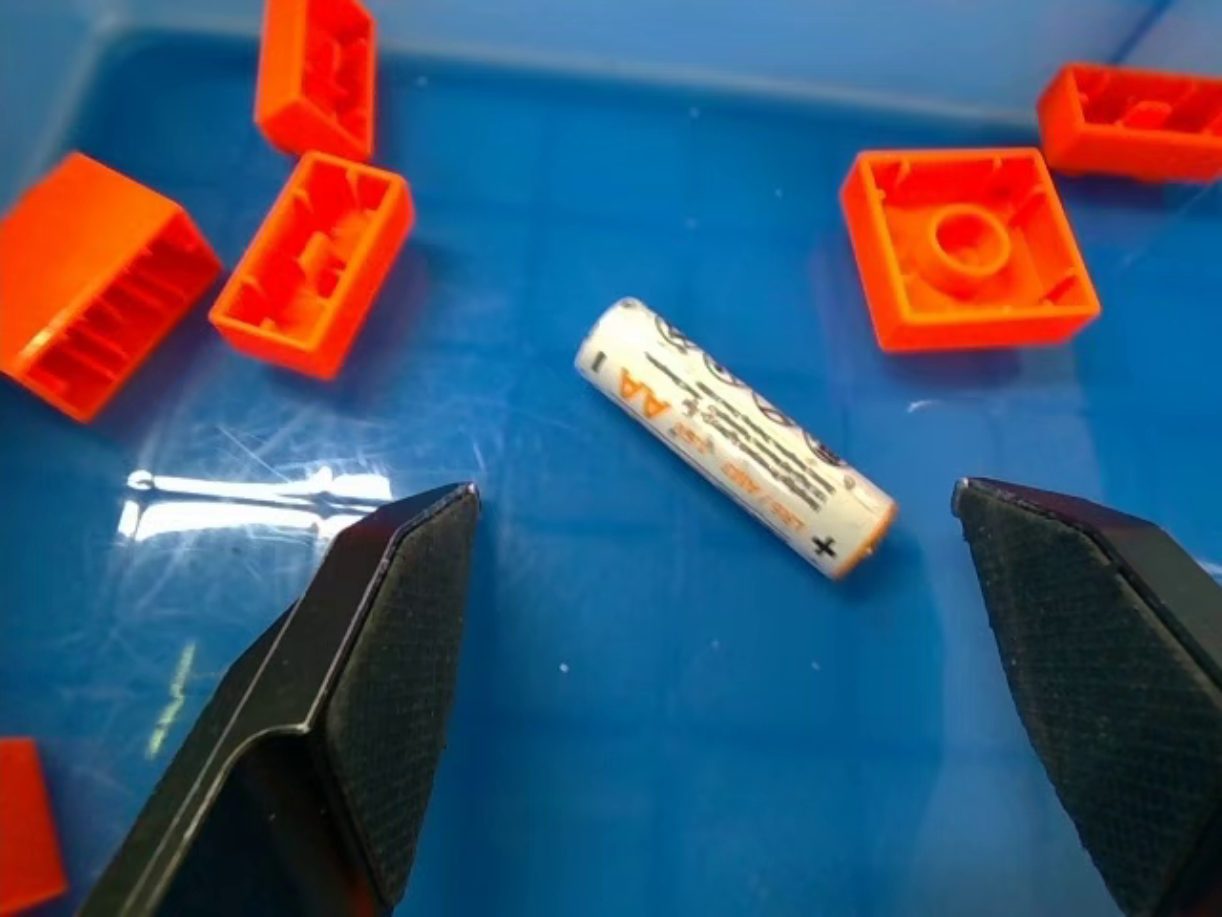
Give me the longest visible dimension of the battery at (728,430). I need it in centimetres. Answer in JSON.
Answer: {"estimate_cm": 5.1}
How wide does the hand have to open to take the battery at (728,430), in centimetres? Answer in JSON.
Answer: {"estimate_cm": 1.4}
